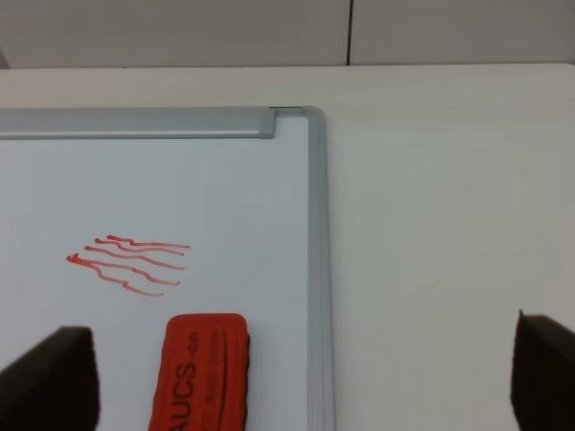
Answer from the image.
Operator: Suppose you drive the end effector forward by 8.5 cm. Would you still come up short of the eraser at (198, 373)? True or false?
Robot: True.
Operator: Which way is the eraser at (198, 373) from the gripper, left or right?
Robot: left
